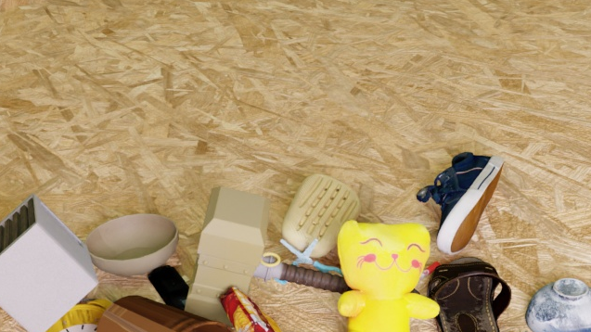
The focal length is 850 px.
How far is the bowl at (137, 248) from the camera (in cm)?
139.1
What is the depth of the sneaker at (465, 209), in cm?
142.4
